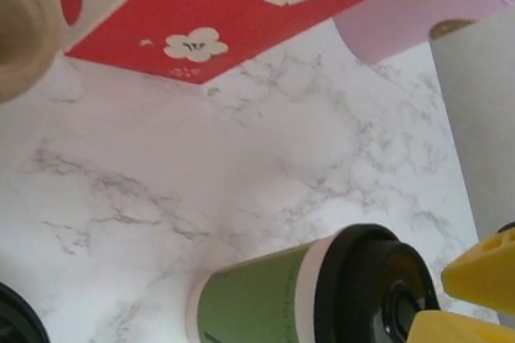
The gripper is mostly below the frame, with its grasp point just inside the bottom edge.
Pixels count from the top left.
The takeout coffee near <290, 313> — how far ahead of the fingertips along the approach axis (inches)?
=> 3.8
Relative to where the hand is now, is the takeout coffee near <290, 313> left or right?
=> right
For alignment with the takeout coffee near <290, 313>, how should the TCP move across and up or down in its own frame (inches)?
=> right by 1.7, down by 3.5
